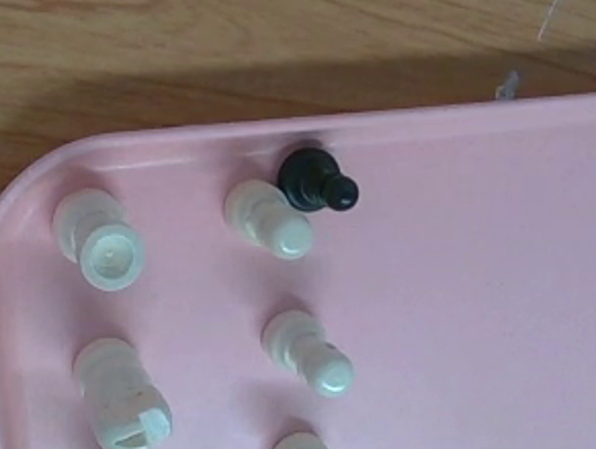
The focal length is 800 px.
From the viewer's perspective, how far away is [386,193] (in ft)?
0.701

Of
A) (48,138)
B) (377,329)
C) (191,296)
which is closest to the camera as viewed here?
(48,138)

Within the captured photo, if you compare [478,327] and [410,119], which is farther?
[478,327]

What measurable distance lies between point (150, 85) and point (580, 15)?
12.0 centimetres

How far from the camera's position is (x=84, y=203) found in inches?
6.81

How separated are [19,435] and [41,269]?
0.042m

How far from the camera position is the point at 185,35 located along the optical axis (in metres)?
0.185

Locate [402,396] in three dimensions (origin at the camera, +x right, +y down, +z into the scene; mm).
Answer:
(29, 49, 231)

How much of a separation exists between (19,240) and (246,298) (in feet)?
0.194

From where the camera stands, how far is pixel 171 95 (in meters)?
0.187

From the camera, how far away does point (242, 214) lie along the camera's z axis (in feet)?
0.624

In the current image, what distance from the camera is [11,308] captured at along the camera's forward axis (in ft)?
0.589

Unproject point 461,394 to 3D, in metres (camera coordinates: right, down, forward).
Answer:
(0.047, 0.049, 0.239)

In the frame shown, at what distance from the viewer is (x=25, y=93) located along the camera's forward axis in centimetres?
17.3

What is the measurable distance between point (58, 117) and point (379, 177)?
8.3 cm

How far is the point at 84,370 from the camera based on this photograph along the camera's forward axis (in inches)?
7.24

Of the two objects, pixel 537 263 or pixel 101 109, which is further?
pixel 537 263

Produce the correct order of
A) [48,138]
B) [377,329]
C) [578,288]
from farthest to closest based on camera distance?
[578,288] > [377,329] > [48,138]

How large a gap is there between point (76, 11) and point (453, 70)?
3.87 inches

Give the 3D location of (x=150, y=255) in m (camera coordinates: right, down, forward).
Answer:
(-0.036, 0.007, 0.191)

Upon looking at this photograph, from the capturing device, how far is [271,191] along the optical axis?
0.190m

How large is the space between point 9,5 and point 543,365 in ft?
0.594
